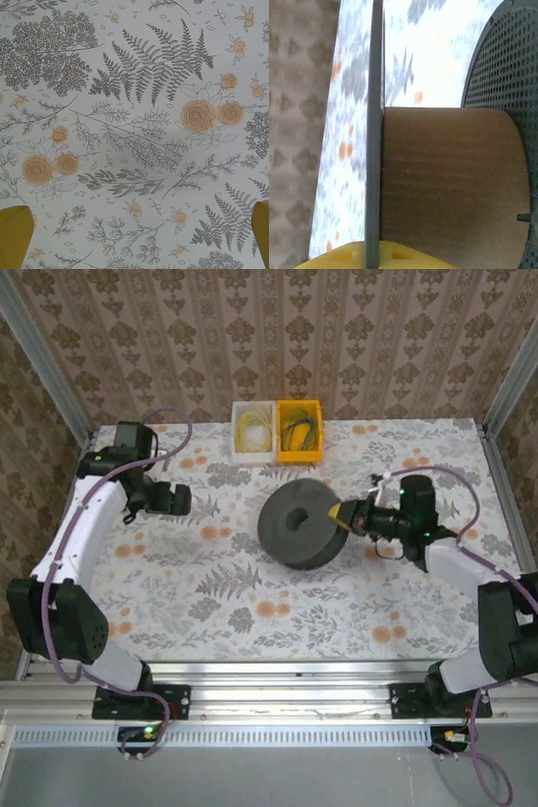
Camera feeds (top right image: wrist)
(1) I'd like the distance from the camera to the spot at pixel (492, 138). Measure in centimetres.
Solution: 14.5 cm.
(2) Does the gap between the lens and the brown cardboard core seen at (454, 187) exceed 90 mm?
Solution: Yes.
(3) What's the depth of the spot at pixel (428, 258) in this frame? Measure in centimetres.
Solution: 7.9 cm.
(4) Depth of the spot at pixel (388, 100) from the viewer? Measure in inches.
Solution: 18.1 in.
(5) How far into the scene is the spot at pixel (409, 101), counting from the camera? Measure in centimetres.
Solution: 41.1 cm.
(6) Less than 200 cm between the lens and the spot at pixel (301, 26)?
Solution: Yes.
